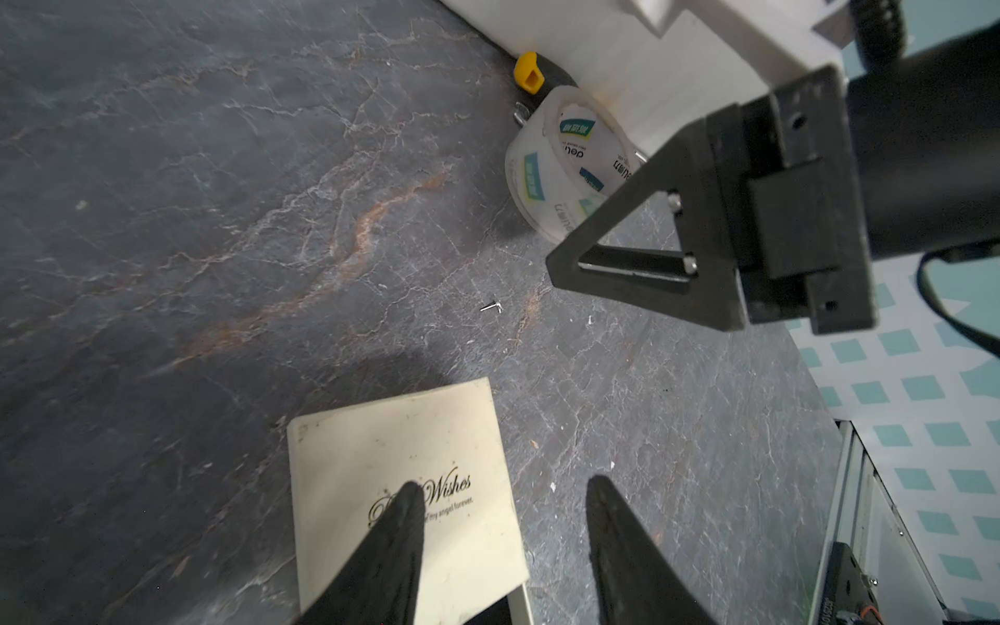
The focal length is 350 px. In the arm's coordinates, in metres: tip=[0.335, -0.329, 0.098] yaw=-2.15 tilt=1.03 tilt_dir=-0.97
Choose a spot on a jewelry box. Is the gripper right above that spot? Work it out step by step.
Jewelry box: at (400, 450)
Where the gripper would land: (434, 495)
Gap right in the image ≈ -0.016 m
Gap up in the image ≈ 0.015 m
Image right, in the arm's axes = (cos(yaw), sin(yaw)) = (cos(-2.15), sin(-2.15)) = (-0.547, -0.837)
Image up, in the arm's axes = (-sin(yaw), cos(yaw)) = (0.837, -0.547)
Move = gap right × image right + gap up × image up = -0.016 × (-0.547, -0.837) + 0.015 × (0.837, -0.547) = (0.021, 0.005) m
Target = tip + move = (0.335, -0.329) + (0.021, 0.005) = (0.356, -0.324) m
Distance to move = √(0.021² + 0.005²) = 0.022 m
Lined up (within 0.02 m)? 0.022 ≥ 0.02, so no
